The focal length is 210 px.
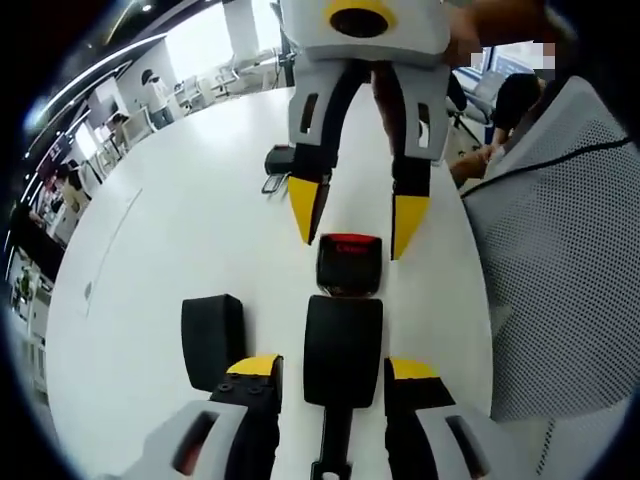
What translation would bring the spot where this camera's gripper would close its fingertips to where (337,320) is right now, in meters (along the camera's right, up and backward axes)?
(0.002, 0.016, -0.019)

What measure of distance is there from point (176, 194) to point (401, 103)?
334 mm

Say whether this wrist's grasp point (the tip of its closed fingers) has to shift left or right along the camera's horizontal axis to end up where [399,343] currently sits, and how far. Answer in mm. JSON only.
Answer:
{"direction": "right", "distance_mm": 51}

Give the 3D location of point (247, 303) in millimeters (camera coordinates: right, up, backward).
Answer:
(-73, -43, -174)

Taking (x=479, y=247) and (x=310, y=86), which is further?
(x=479, y=247)

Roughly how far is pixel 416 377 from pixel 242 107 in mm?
647

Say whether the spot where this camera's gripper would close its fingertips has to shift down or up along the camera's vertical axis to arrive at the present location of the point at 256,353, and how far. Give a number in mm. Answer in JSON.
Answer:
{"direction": "down", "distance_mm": 21}

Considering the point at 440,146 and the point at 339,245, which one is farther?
the point at 339,245

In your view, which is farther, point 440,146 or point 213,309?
point 213,309

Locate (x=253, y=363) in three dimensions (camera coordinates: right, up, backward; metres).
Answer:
(-0.038, -0.054, -0.091)

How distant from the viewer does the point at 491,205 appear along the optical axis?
181 mm

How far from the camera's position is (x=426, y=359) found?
0.14m

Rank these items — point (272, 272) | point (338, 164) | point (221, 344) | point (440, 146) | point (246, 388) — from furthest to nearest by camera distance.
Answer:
1. point (338, 164)
2. point (272, 272)
3. point (221, 344)
4. point (440, 146)
5. point (246, 388)

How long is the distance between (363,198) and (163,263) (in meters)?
0.25

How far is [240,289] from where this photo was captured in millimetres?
181

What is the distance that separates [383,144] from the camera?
11.18 inches

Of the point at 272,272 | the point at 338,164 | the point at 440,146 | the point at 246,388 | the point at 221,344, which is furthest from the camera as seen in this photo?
the point at 338,164

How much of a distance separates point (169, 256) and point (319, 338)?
8.30 inches

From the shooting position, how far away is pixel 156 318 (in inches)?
6.59

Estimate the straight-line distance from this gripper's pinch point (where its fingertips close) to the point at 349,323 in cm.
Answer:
2.4

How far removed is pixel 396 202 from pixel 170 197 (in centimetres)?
33.7

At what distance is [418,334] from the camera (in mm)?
153

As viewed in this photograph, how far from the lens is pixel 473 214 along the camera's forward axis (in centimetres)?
20.7

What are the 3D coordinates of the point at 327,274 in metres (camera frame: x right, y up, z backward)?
(-0.002, -0.015, -0.160)

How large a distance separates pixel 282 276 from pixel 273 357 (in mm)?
93

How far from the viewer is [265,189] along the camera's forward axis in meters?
0.24

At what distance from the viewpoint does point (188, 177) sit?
0.930 feet
